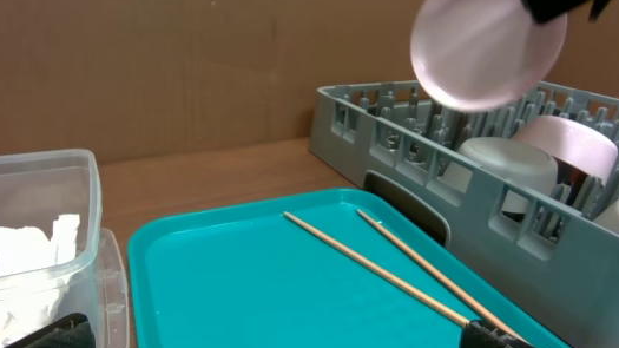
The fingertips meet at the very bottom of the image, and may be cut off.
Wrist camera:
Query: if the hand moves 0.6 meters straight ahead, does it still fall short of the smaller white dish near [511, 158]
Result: no
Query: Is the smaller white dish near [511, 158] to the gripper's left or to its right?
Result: right
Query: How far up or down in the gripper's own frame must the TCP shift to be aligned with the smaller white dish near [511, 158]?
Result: 0.069 meters down
